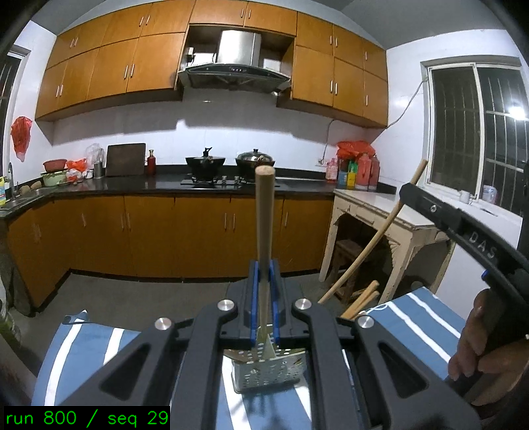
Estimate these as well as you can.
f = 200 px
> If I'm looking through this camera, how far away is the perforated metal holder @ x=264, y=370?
0.24 m
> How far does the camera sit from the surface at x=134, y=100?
1.30 m
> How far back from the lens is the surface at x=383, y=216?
0.98 m
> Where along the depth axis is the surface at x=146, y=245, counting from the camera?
1.29 m
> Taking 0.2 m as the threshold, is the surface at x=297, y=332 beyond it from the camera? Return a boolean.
false
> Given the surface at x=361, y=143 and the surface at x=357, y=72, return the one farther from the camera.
the surface at x=361, y=143
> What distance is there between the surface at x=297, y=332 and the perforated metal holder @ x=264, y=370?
0.26 m
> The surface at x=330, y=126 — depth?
1.93 m
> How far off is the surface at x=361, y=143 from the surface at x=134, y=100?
2.28 m
